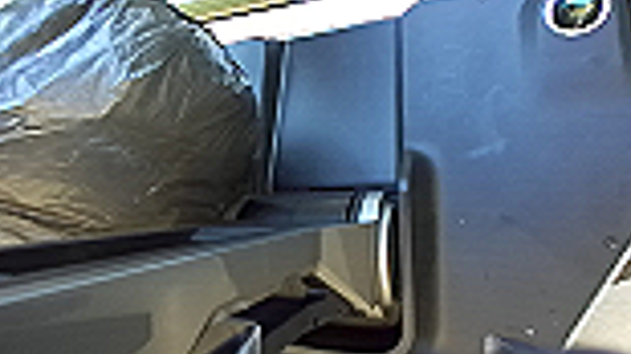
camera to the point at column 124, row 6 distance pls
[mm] About 299 mm.
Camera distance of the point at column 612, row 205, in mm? About 344 mm.
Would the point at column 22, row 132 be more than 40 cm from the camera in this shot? No.
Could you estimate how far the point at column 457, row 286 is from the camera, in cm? About 37.1 cm.
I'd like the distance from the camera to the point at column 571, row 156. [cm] About 36.3 cm.
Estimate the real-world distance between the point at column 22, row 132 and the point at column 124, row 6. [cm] About 12.5 cm.
